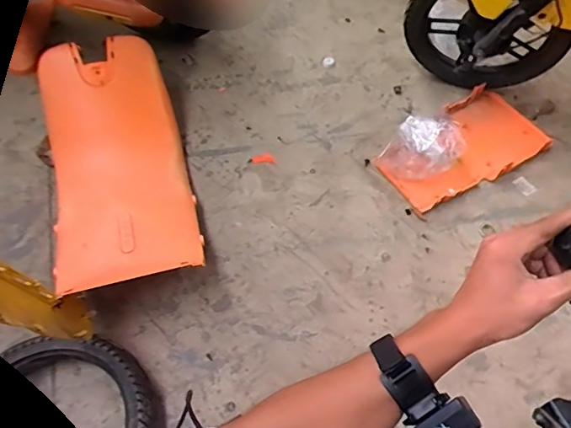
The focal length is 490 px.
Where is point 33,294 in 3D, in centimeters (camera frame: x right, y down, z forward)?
(-39.1, 12.5, 75.5)

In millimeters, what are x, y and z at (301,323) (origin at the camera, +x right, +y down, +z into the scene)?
(32, 215, 951)

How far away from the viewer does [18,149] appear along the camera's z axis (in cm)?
110.4

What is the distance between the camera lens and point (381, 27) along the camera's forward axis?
1.332 m

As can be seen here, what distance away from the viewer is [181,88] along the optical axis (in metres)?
1.147

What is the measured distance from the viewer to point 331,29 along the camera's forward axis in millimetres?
1313

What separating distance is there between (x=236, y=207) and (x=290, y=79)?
38.2 cm

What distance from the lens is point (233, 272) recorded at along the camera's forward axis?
39.13 inches

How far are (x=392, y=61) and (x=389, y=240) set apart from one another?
51.7cm

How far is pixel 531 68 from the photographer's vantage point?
1168mm

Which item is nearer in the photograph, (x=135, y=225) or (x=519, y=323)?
(x=519, y=323)

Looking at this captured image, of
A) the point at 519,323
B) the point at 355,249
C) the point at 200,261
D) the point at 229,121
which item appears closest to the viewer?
the point at 519,323

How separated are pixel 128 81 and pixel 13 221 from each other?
388 millimetres

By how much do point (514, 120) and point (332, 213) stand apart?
0.534 meters

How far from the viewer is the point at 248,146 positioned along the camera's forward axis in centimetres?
113.4

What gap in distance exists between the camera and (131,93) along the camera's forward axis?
3.420 ft

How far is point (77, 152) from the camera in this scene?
1.071 metres

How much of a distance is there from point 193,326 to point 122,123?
1.567ft

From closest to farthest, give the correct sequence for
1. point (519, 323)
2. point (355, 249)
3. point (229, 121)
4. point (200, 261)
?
point (519, 323) → point (200, 261) → point (355, 249) → point (229, 121)

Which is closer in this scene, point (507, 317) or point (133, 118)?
point (507, 317)

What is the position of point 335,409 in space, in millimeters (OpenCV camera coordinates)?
(42, 163, 407)

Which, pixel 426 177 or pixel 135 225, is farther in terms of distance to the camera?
pixel 426 177

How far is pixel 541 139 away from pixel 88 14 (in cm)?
107.2
